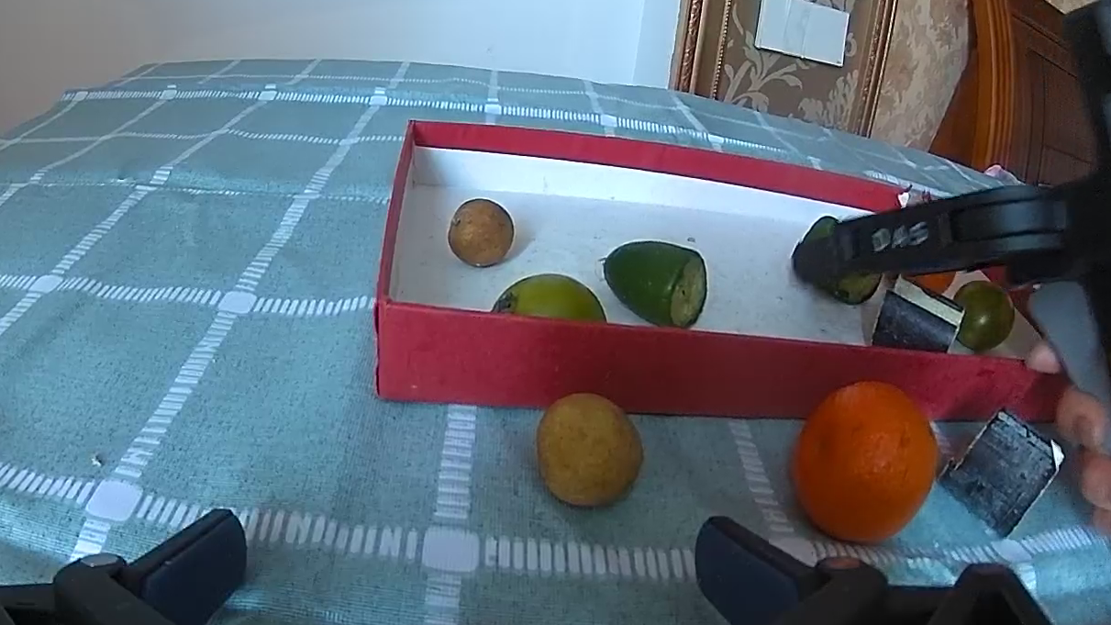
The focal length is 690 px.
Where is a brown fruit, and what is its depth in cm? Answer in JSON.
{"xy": [482, 231], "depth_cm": 26.0}
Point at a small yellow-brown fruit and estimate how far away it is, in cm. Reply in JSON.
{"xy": [589, 447], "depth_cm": 16.2}
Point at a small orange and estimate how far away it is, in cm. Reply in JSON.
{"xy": [864, 463], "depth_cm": 14.9}
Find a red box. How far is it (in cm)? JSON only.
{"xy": [579, 195], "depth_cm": 34.6}
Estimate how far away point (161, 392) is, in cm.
19.5
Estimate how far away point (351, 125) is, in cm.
44.2
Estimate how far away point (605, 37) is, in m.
0.860
